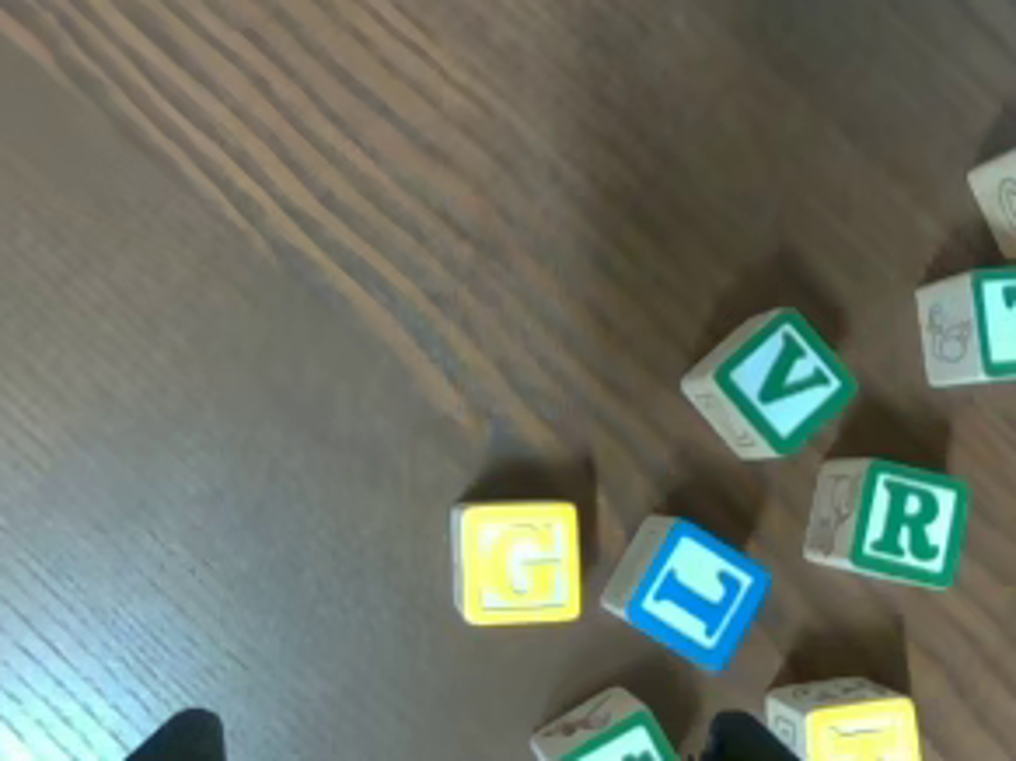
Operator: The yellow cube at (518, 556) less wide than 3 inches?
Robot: Yes.
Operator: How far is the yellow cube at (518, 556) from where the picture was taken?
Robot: 11.5 inches.
